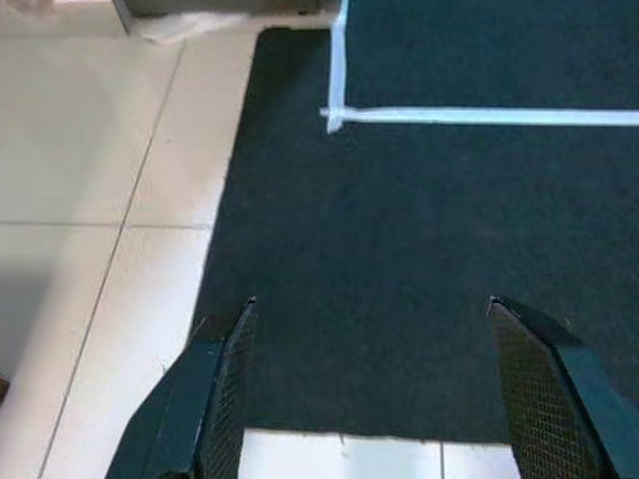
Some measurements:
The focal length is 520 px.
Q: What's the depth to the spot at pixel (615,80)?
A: I'd say 100.7 cm.
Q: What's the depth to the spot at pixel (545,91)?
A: I'd say 100.6 cm.
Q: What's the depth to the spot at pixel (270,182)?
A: I'd say 94.3 cm.
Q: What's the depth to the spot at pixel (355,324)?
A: I'd say 78.4 cm.
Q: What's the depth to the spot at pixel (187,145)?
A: I'd say 101.0 cm.
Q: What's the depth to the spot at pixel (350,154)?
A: I'd say 96.4 cm.
